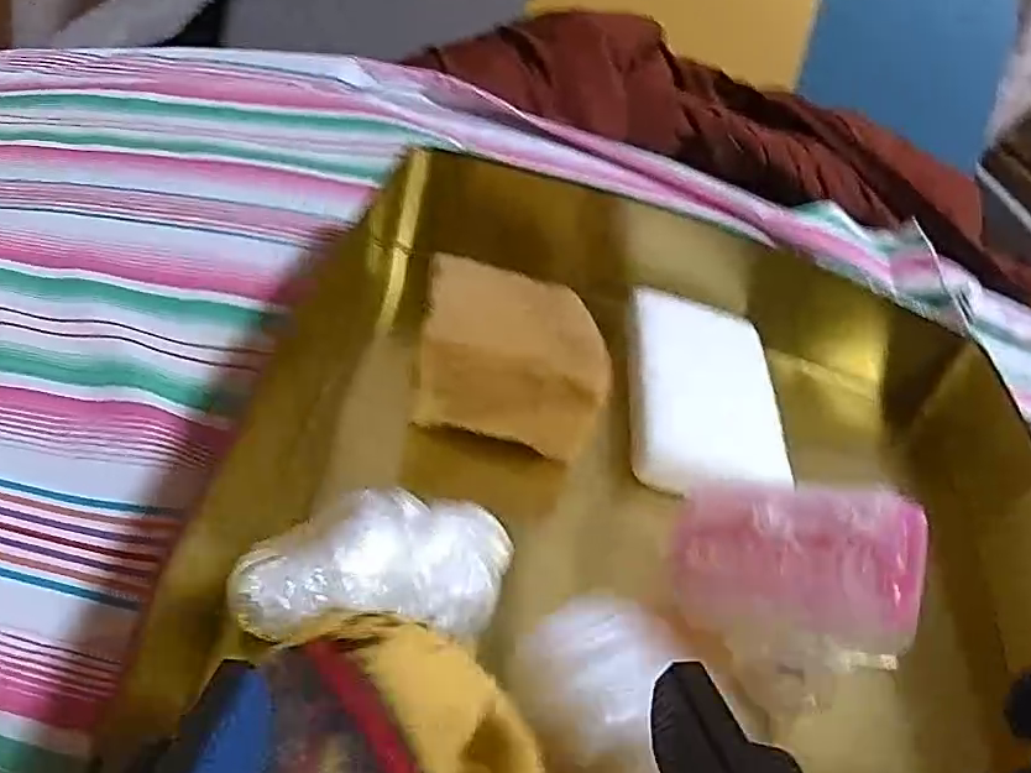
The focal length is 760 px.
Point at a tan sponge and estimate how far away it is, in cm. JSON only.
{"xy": [508, 355], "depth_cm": 22.8}
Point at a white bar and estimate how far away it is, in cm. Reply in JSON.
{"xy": [706, 386], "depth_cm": 26.5}
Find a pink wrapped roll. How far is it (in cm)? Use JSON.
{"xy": [799, 553], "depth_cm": 16.4}
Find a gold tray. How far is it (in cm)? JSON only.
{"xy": [947, 398], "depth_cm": 30.1}
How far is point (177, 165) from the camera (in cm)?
34.0
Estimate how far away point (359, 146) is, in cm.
37.6
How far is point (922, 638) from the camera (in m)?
0.233
